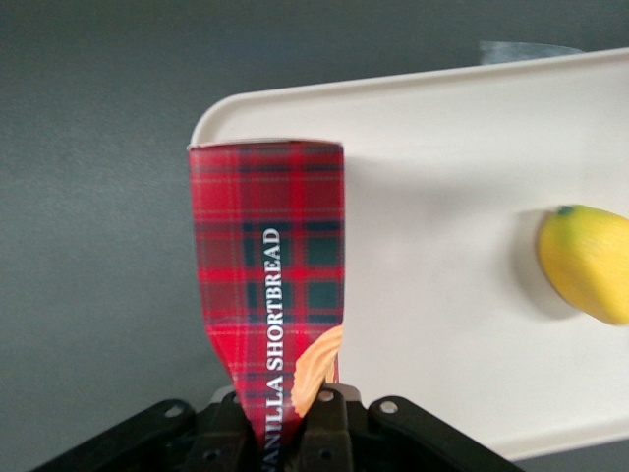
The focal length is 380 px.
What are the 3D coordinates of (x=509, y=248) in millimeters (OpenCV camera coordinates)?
(129, 5, 254)

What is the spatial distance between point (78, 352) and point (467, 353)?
254mm

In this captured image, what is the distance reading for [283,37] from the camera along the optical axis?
0.22 meters

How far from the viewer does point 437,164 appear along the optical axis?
0.24 m

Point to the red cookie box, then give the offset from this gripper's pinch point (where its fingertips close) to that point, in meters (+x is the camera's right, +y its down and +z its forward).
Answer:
[268, 294], offset (0.000, -0.039, -0.066)

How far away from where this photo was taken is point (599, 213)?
0.22 m

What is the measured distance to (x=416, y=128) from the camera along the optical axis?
0.23 m

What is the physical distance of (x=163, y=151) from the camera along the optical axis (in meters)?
0.22

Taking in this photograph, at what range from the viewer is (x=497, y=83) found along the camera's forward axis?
23.5 centimetres

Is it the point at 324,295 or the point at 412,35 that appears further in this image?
the point at 412,35

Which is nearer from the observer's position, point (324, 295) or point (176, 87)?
point (324, 295)

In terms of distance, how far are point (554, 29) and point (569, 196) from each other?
0.343 feet

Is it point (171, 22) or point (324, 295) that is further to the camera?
point (171, 22)

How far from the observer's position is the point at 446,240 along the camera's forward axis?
9.77 inches

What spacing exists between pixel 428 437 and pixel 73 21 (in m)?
0.26

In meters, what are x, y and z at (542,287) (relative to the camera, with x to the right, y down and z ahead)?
(0.155, 0.032, 0.261)

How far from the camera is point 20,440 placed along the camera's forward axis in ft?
0.78

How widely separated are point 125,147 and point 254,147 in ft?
0.54
